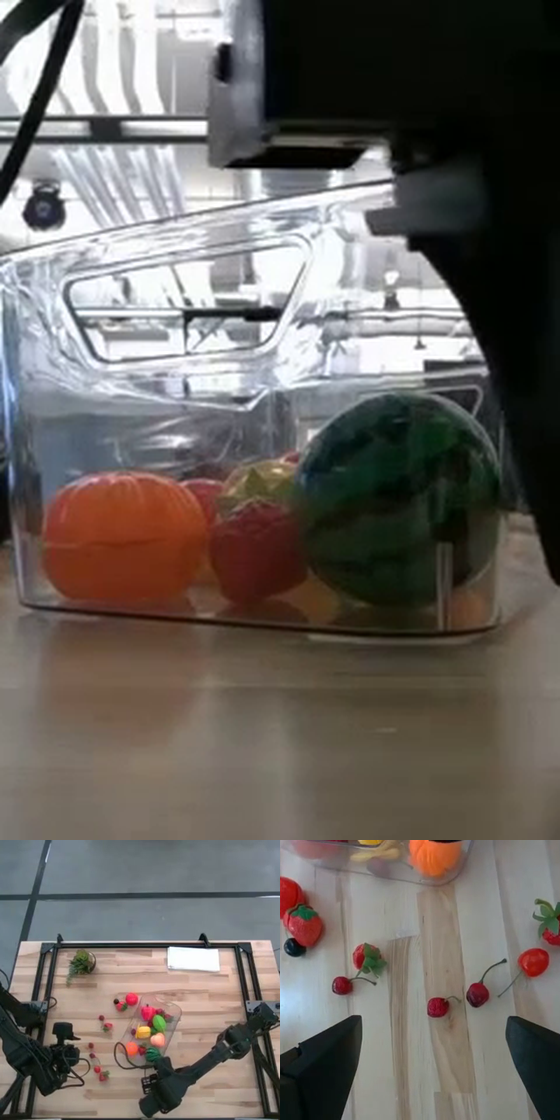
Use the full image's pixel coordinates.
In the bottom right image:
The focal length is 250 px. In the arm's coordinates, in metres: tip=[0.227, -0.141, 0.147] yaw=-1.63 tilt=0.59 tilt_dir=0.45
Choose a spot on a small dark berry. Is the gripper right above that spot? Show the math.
Small dark berry: pixel (295, 947)
Where the gripper would land: (469, 1024)
Gap right in the image ≈ -0.214 m
Gap up in the image ≈ 0.096 m
Image right, in the arm's axes = (cos(yaw), sin(yaw)) = (cos(-1.63), sin(-1.63)) = (-0.059, -0.998)
Image up, in the arm's axes = (-sin(yaw), cos(yaw)) = (0.998, -0.059)
Move = gap right × image right + gap up × image up = -0.214 × (-0.059, -0.998) + 0.096 × (0.998, -0.059) = (0.108, 0.208) m
Target = tip + move = (0.227, -0.141) + (0.108, 0.208) = (0.335, 0.067) m
Length of the move = √(0.108² + 0.208²) = 0.234 m
Lined up (within 0.02 m)? 0.234 ≥ 0.02, so no
